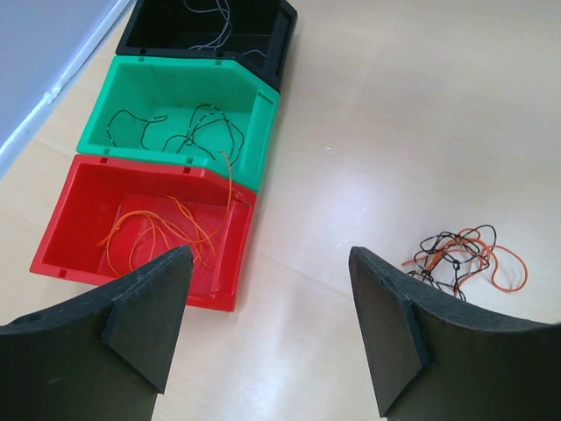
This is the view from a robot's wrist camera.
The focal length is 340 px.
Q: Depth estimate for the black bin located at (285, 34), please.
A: 396 millimetres
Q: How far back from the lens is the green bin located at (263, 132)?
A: 363 millimetres
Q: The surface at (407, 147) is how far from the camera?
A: 374 millimetres
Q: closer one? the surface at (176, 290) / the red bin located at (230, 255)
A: the surface at (176, 290)
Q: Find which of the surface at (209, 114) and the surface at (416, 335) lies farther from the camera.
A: the surface at (209, 114)
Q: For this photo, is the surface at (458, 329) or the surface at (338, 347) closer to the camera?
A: the surface at (458, 329)
